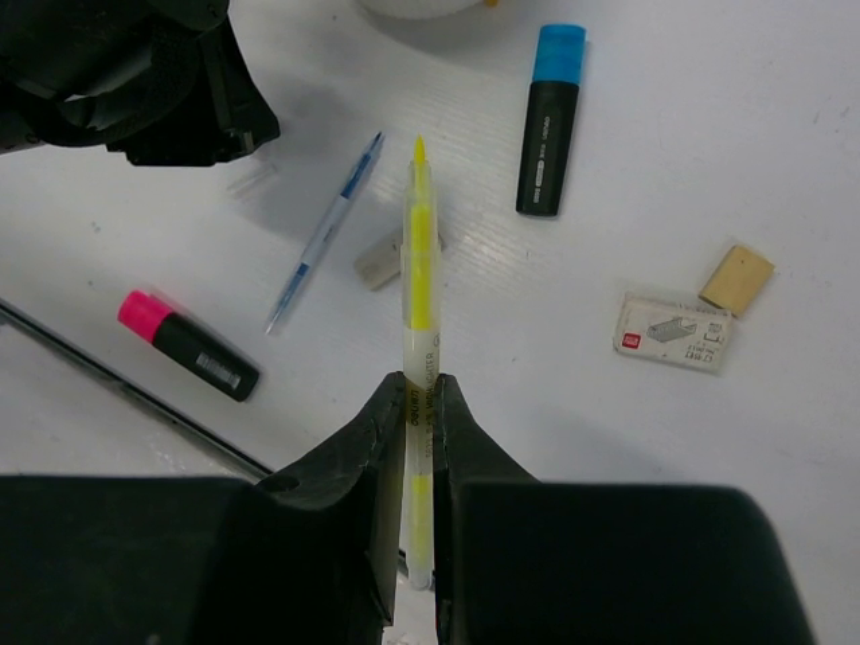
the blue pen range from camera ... 33.2 centimetres
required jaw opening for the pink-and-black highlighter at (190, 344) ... 2.8 centimetres
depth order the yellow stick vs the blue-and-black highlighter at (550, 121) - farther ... the blue-and-black highlighter
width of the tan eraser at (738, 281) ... 2.4 centimetres
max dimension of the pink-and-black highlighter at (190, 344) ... 10.6 centimetres
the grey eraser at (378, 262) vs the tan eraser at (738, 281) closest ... the tan eraser
